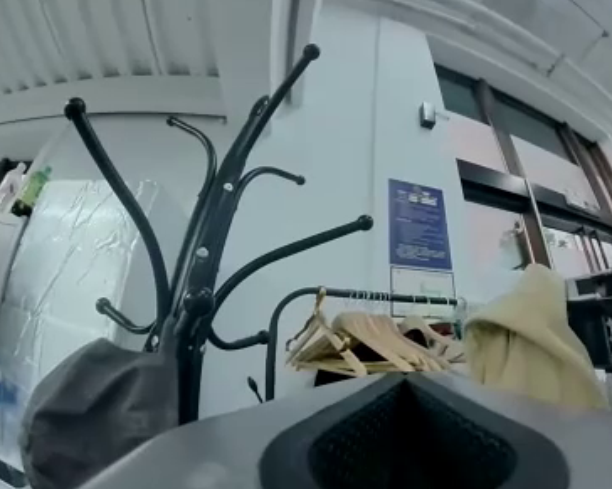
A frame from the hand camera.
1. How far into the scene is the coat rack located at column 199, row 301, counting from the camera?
The camera is 7.0 inches from the coat rack located at column 199, row 301.
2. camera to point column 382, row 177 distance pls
Roughly 46.5 inches.
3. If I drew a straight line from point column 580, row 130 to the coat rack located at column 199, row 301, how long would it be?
Roughly 196.2 inches in a straight line.
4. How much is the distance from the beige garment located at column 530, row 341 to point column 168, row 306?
Somewhere around 14.1 inches.
